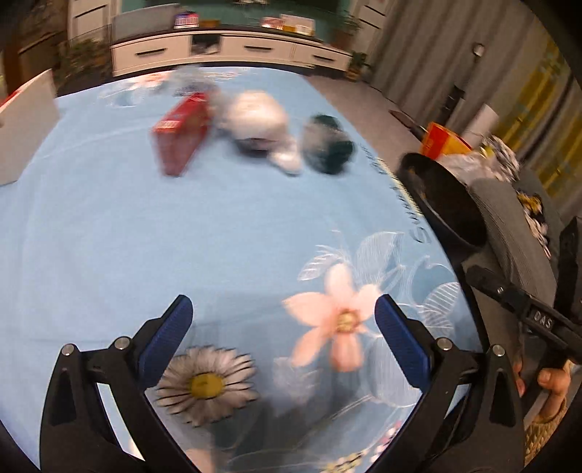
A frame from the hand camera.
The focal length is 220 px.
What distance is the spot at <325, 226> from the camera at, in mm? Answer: It's 204 mm away.
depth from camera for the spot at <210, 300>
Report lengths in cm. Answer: Close to 14.7 cm.
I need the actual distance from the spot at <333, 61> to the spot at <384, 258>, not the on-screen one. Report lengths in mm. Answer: roughly 2140 mm
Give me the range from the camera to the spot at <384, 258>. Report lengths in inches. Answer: Maybe 7.9 in.
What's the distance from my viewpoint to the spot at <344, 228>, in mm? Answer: The depth is 209 mm.
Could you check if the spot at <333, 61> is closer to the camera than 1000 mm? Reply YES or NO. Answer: NO
